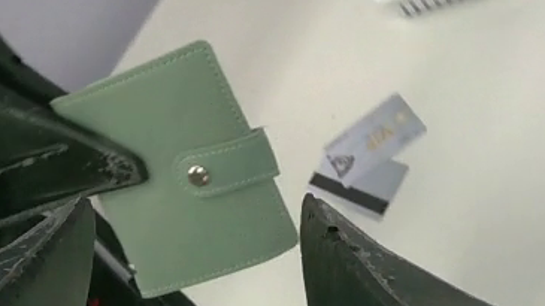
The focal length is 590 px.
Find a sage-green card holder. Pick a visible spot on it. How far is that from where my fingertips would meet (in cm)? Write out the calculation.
Where the fingertips would meet: at (197, 210), depth ≈ 14.9 cm
Sage-green card holder: at (206, 218), depth ≈ 25.6 cm
Forward = object depth - fingertip depth = 25.6 - 14.9 = 10.7 cm
Right of the fingertips ≈ 0.1 cm
Down from the fingertips ≈ 1.8 cm
Total distance = √(forward² + right² + down²) = √(10.7² + 0.1² + 1.8²) = 10.9 cm
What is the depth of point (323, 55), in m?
0.611
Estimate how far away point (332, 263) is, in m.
0.113
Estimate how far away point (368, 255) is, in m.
0.105
